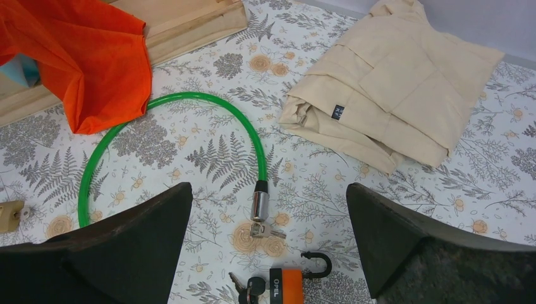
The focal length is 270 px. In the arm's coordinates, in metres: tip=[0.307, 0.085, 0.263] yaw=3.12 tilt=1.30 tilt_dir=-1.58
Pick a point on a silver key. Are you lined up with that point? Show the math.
Silver key: pixel (261, 230)
Spot straight below the gripper: (284, 244)
Gap right in the picture ≈ -0.031 m
Gap up in the picture ≈ 0.016 m
Picture right, in the arm's axes = (cos(yaw), sin(yaw)) = (cos(3.12), sin(3.12)) = (-1.000, 0.022)
Picture up, in the arm's axes = (-sin(yaw), cos(yaw)) = (-0.022, -1.000)
Move = gap right * picture right + gap up * picture up = -0.031 * (-1.000, 0.022) + 0.016 * (-0.022, -1.000) = (0.031, -0.017) m
Goal = tip + move = (0.307, 0.085) + (0.031, -0.017) = (0.338, 0.068) m
Length of the move = sqrt(0.031^2 + (-0.017)^2) = 0.035 m
Lined up (within 0.02 m)? 0.035 >= 0.02, so no
